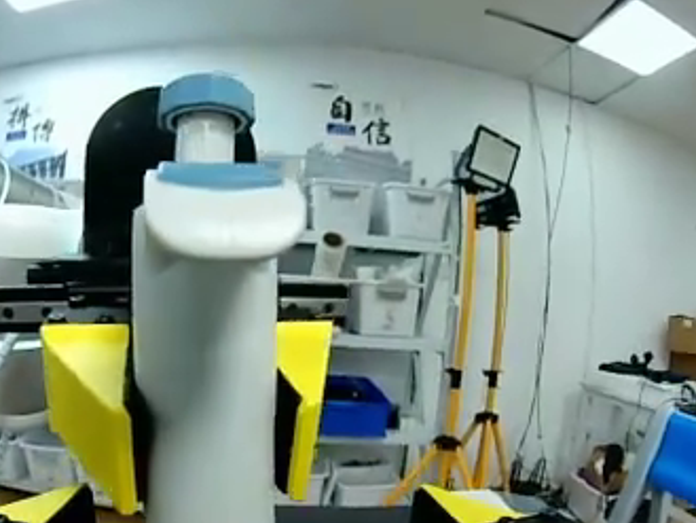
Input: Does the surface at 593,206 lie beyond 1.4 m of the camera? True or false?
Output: True.
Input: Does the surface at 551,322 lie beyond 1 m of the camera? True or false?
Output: True.
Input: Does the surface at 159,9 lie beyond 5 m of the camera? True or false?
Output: False.
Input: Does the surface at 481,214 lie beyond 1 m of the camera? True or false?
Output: True.
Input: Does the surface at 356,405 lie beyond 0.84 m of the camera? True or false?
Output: True.
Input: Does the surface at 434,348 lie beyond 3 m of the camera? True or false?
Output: False.
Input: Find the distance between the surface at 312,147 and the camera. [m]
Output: 2.42 m.
